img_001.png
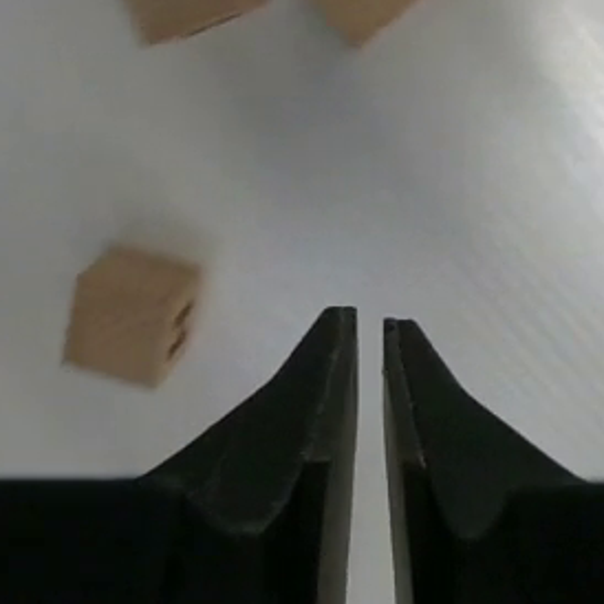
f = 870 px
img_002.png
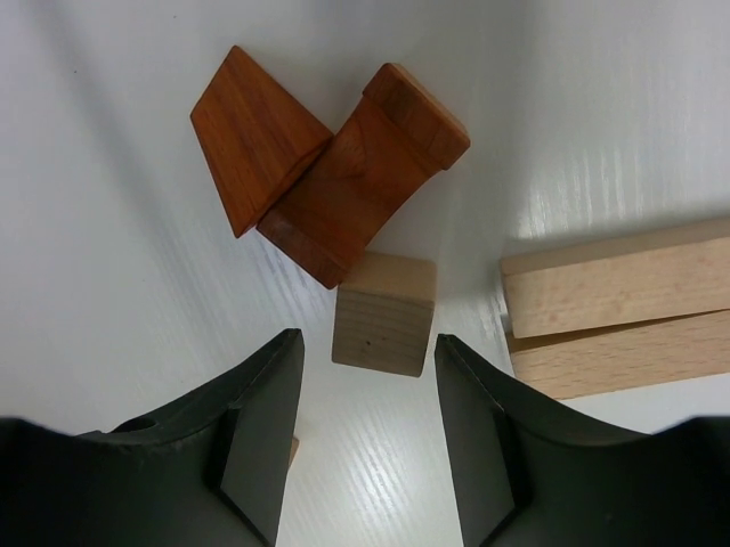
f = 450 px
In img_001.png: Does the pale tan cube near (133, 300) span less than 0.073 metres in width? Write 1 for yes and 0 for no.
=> 1
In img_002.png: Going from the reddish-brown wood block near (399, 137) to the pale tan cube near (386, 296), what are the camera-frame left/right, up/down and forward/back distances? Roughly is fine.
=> left by 0.00 metres, down by 0.05 metres, forward by 0.01 metres
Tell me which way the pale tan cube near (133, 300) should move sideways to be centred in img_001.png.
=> right
